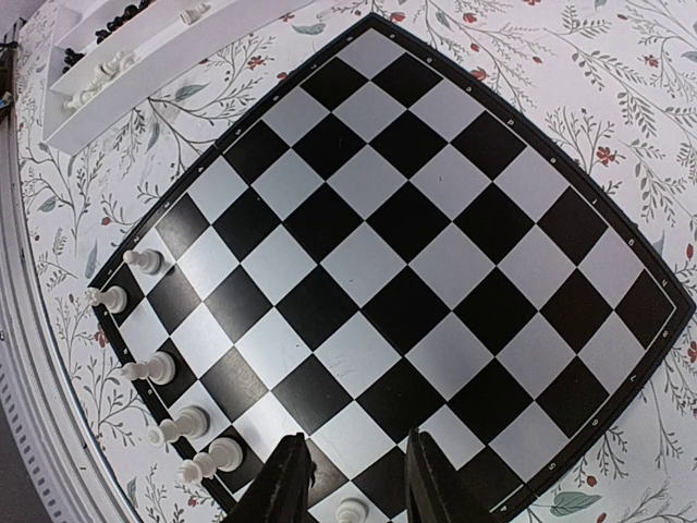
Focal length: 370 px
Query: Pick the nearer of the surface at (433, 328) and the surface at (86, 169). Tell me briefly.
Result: It's the surface at (433, 328).
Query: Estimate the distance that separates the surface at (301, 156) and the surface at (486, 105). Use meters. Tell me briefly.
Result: Estimated: 0.110 m.
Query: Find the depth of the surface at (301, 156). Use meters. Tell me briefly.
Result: Roughly 0.204 m from the viewpoint.
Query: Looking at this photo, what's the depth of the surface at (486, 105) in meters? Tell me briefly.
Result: The camera is 0.190 m from the surface at (486, 105).
